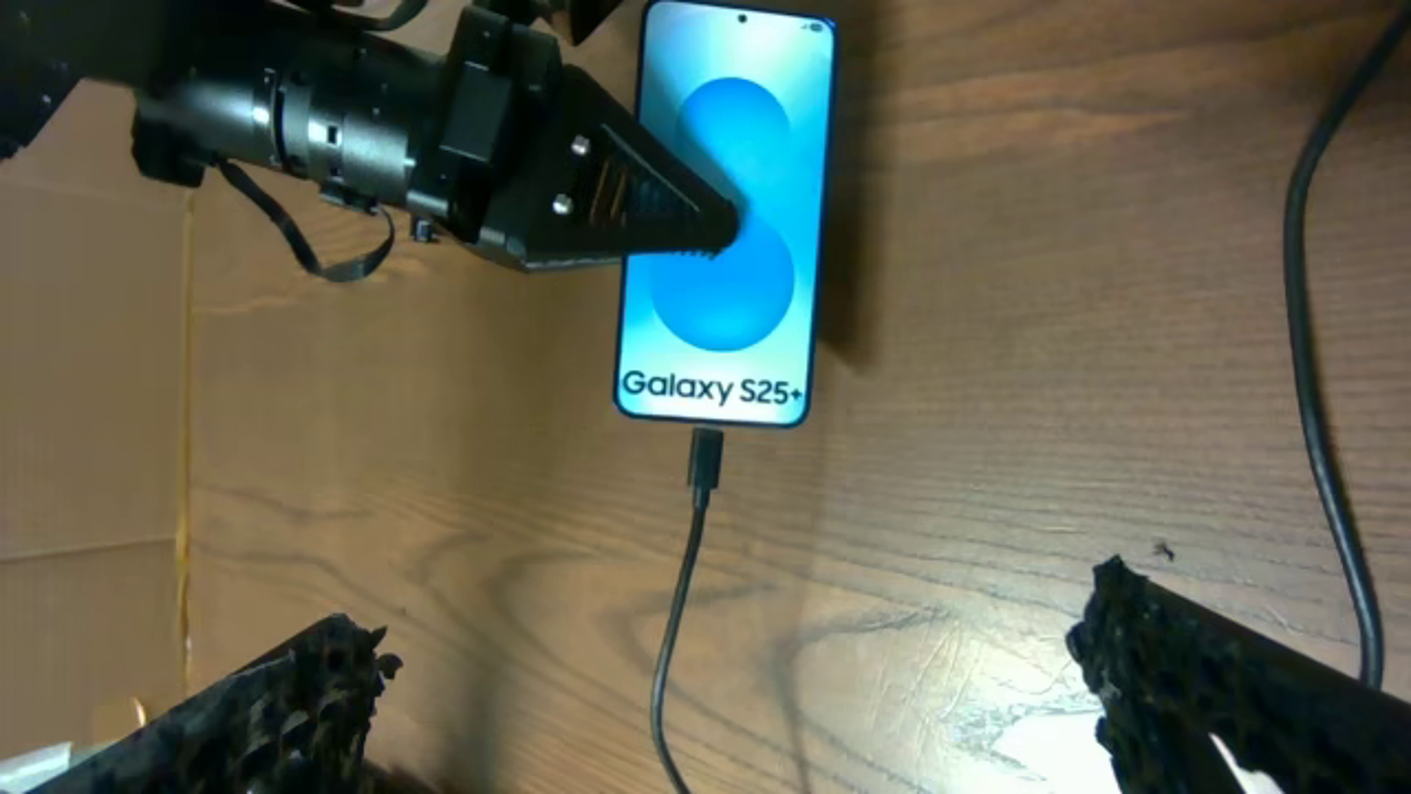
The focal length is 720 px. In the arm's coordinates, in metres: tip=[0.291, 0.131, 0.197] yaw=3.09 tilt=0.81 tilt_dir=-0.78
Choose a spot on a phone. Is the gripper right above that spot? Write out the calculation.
Phone: at (717, 320)
Spot straight below the gripper: (1053, 526)
Offset right in the image ≈ -0.097 m
Offset up in the image ≈ 0.074 m
Image right, in the arm's axes = (cos(yaw), sin(yaw)) = (cos(3.09), sin(3.09)) = (-0.999, 0.052)
Image up, in the arm's axes = (-sin(yaw), cos(yaw)) = (-0.052, -0.999)
Move = offset right · image right + offset up · image up = -0.097 · (-0.999, 0.052) + 0.074 · (-0.052, -0.999) = (0.093, -0.079) m
New position = tip + move = (0.291, 0.131) + (0.093, -0.079) = (0.384, 0.052) m
Length of the move = √(0.093² + (-0.079)²) = 0.122 m
Lined up (within 0.02 m)? 0.122 ≥ 0.02, so no
